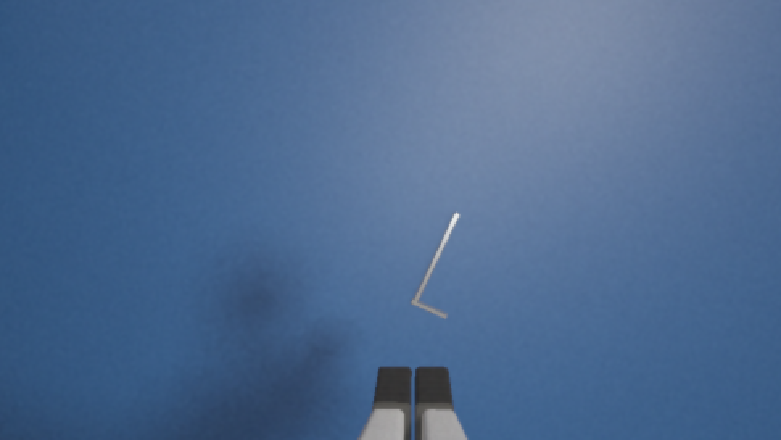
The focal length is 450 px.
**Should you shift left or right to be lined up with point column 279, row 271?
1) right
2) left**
2

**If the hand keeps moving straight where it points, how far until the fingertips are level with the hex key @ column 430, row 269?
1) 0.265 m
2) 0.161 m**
2

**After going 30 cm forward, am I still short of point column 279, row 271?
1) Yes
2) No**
2

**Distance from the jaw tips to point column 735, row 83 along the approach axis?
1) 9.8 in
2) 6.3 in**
2

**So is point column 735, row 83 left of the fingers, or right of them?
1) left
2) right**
2

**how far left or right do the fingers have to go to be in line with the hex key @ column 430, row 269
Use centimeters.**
1.0 cm to the right

